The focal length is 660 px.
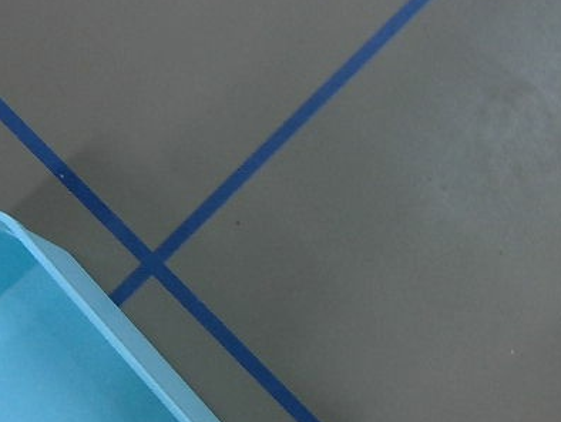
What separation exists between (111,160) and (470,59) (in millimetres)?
248

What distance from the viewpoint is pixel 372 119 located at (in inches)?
17.14

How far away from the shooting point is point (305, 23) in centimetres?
44.3

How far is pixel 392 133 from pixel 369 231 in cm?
6.7

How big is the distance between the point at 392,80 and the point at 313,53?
2.19 inches

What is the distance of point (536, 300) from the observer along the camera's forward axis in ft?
1.386

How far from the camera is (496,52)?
0.441 metres

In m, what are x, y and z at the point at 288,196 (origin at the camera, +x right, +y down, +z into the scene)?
(0.005, -0.010, 0.429)

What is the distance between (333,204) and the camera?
429mm

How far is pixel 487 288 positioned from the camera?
1.388 ft

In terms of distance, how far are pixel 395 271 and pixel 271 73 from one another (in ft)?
0.507

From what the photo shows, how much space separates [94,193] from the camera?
0.428 metres

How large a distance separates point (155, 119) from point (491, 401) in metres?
0.283

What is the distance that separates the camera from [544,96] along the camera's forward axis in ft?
1.435

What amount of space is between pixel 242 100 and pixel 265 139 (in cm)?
3.0

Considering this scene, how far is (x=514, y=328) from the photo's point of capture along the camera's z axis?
42.1cm

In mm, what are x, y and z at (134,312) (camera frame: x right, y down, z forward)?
(-93, 65, 420)

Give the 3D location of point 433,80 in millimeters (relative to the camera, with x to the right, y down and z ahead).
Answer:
(103, -88, 439)
